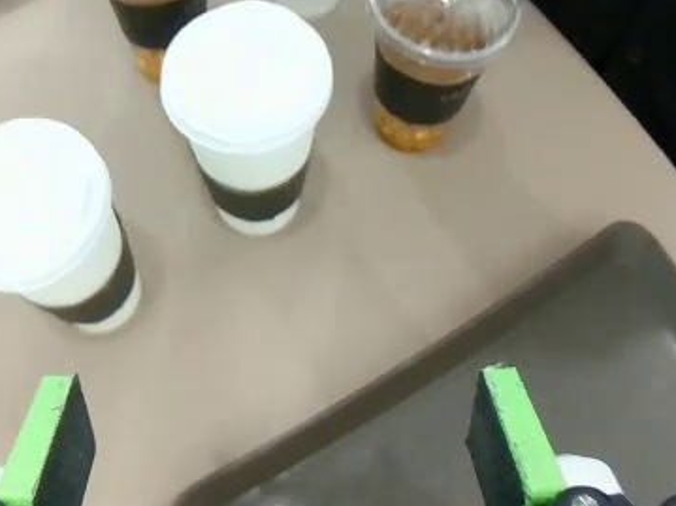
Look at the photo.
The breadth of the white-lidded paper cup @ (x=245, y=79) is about 8.1 centimetres.
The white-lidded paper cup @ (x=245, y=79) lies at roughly 33.5 centimetres from the camera.
